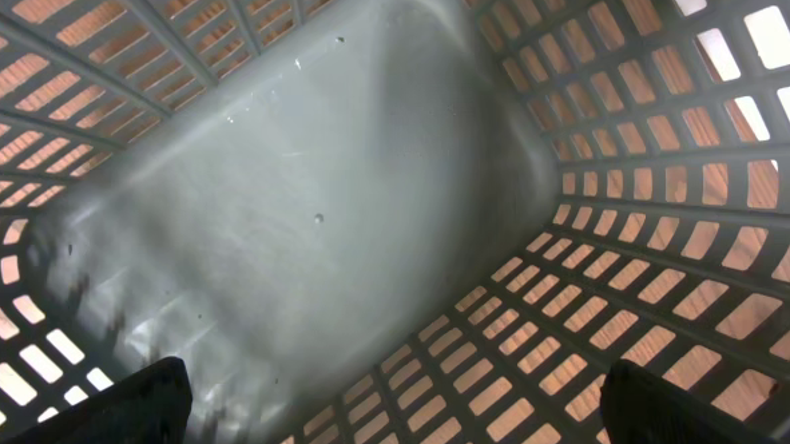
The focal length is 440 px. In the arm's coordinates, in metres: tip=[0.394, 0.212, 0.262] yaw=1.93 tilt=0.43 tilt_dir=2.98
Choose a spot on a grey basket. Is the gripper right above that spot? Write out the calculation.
Grey basket: at (310, 215)
Going straight down, the gripper lands at: (319, 244)
Offset right in the picture ~ -0.006 m
Offset up in the picture ~ 0.023 m
Picture right, in the arm's axes = (cos(yaw), sin(yaw)) = (cos(1.93), sin(1.93)) = (-0.352, 0.936)
Picture up, in the arm's axes = (-sin(yaw), cos(yaw)) = (-0.936, -0.352)
Move = offset right * picture right + offset up * picture up = -0.006 * (-0.352, 0.936) + 0.023 * (-0.936, -0.352) = (-0.019, -0.014) m
Goal = tip + move = (0.394, 0.212) + (-0.019, -0.014) = (0.375, 0.198) m
Length of the move = sqrt((-0.019)**2 + (-0.014)**2) = 0.024 m
Lined up (within 0.02 m)? 0.024 >= 0.02, so no
